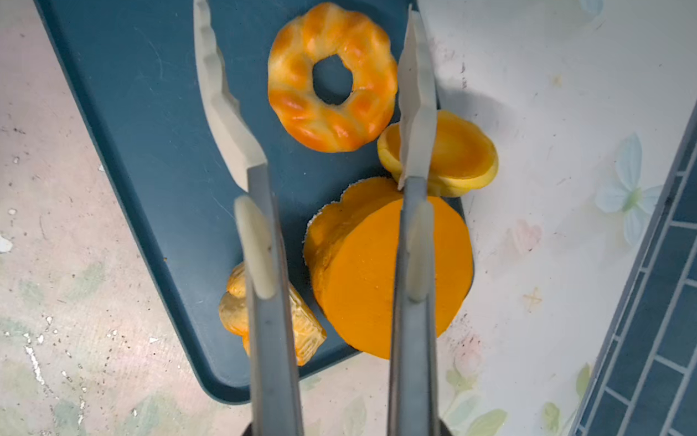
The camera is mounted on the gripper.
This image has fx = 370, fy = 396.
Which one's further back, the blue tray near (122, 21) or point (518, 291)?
point (518, 291)
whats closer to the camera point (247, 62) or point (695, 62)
point (247, 62)
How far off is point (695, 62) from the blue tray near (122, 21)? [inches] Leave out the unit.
22.5
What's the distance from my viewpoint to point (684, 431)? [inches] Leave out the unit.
16.5
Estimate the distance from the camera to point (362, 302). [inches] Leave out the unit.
10.0
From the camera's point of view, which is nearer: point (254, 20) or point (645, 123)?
point (254, 20)
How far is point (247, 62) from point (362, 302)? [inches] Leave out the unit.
7.7
